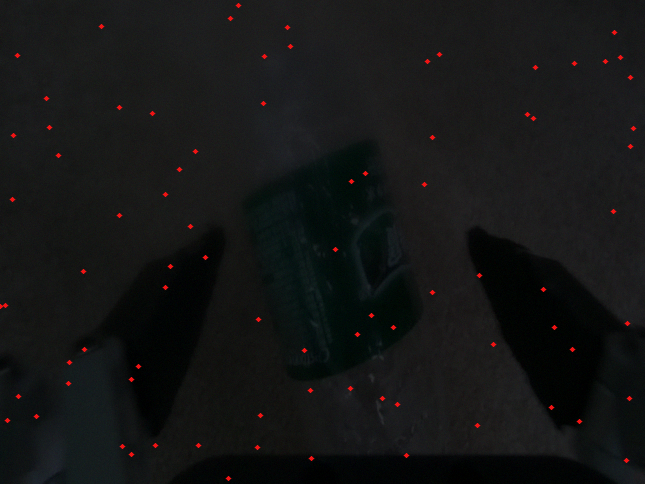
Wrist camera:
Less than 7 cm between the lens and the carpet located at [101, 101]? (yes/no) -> no
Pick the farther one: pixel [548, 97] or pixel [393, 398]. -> Pixel [548, 97].
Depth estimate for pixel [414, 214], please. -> Estimated at 18.5 cm.
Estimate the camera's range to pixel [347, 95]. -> Estimated at 12.0 cm.
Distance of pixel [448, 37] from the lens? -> Approximately 20.7 cm.
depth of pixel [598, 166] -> About 22.6 cm.
